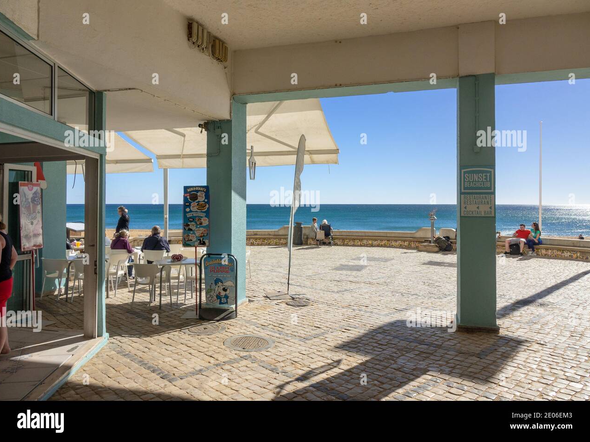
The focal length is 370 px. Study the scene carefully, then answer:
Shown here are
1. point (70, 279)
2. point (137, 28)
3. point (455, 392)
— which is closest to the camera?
point (455, 392)

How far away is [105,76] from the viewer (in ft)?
13.9

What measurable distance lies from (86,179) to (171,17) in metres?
2.44

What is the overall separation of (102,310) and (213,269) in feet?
6.07

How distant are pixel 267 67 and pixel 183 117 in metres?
1.69

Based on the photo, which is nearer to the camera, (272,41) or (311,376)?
(311,376)

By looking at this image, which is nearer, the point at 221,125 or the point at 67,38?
the point at 67,38

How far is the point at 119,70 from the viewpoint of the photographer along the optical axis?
4.14 m

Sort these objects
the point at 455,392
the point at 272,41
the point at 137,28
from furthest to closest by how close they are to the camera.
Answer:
the point at 272,41
the point at 137,28
the point at 455,392

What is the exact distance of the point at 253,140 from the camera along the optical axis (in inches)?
352

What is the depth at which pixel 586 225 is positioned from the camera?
62.0 metres

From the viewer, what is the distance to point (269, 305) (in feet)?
22.2

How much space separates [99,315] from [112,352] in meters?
0.58

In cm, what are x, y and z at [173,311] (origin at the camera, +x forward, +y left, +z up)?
(646, 211, -158)

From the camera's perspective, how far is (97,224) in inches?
187

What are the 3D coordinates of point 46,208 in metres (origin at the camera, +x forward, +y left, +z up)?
(7.46, 4.99, 0.25)

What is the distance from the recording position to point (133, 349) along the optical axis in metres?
4.63

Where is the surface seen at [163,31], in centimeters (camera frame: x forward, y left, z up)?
(483, 172, 246)

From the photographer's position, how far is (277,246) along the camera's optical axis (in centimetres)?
1701

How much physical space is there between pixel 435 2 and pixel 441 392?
4.69 meters

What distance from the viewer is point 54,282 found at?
779 cm

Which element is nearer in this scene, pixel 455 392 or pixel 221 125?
pixel 455 392

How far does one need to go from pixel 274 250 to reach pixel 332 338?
34.1 ft
